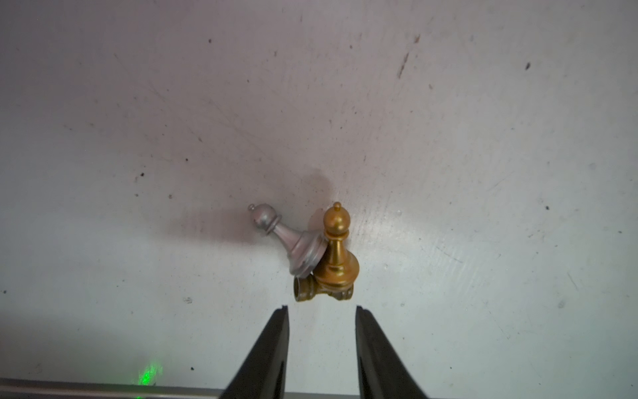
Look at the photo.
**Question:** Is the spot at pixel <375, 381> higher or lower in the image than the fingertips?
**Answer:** The spot at pixel <375, 381> is lower in the image.

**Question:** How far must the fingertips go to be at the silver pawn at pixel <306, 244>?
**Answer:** That's about 3.2 cm.

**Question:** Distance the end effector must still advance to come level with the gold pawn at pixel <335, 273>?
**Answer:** Approx. 1.8 cm.

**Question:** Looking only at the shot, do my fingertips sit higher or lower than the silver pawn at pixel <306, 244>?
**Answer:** The fingertips are lower in the shot.

